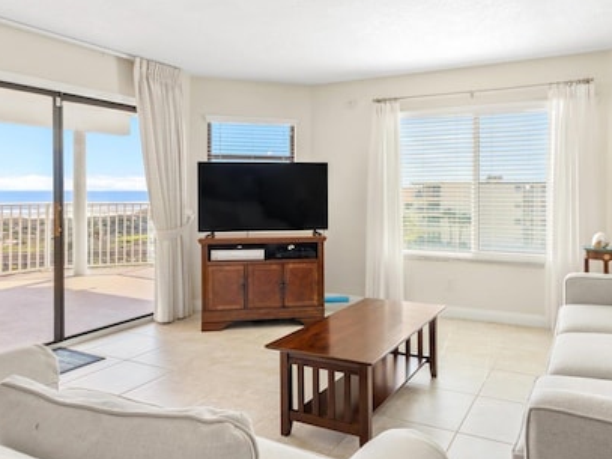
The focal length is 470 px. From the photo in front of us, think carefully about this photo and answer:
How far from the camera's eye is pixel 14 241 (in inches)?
172

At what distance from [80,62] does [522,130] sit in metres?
3.95

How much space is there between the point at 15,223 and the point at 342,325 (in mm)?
3095

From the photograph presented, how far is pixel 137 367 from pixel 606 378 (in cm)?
304

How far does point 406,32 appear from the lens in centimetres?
350

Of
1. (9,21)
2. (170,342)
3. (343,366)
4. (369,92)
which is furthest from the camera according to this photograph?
(369,92)

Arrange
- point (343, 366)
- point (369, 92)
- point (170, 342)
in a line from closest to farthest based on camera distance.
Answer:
1. point (343, 366)
2. point (170, 342)
3. point (369, 92)

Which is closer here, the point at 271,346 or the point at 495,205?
the point at 271,346

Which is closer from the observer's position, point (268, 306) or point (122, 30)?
point (122, 30)

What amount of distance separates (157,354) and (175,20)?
253cm

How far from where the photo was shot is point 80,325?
4.50 metres

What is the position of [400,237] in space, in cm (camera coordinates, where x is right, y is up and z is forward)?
(99, -8, 483)

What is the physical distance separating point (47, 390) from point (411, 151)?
4433 mm

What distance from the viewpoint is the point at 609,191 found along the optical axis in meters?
3.90

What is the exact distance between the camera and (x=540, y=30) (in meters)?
3.38

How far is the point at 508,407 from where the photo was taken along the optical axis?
2.69 m

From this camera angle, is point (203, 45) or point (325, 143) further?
point (325, 143)

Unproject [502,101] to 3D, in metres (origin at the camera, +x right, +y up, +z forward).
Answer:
(1.88, 1.22, 4.29)

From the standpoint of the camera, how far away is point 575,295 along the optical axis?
3.02 metres

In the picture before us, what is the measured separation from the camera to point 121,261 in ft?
17.3

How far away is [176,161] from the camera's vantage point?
475 cm

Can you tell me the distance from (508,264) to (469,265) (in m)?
0.38

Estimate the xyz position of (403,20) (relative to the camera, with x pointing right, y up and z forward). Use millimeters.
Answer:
(701, 1491, 3254)
